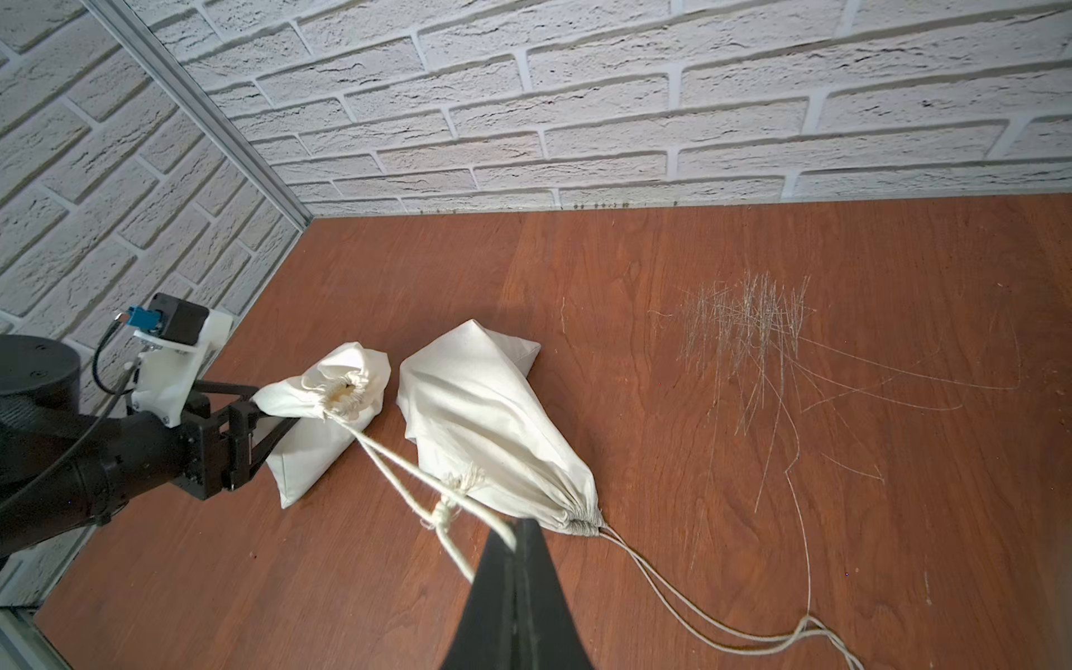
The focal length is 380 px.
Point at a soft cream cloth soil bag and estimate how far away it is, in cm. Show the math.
Position in the image: (486, 436)
Endpoints: (425, 471), (550, 420)
Apparent size = sqrt((550 - 425)^2 + (471 - 420)^2) = 135 px
True size ≈ 12.8 cm
Distance = focal length * true size / apparent size = 380 * 12.8 / 135 = 36.0 cm
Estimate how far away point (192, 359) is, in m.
0.30
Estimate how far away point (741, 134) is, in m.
0.46
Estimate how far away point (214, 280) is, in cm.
72.3
